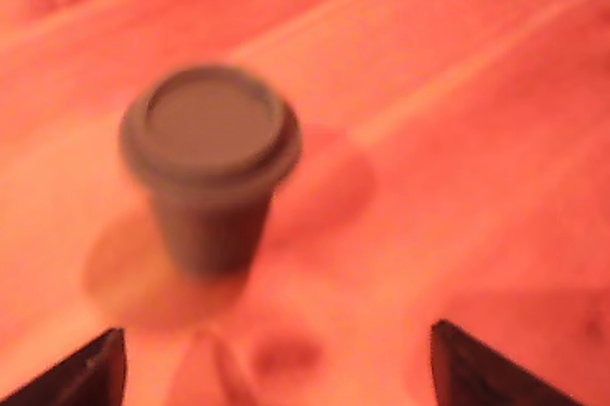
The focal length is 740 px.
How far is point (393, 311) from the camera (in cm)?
16.1
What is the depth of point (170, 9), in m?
0.231
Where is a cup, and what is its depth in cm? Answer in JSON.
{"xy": [210, 139], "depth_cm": 12.9}
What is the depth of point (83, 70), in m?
0.211
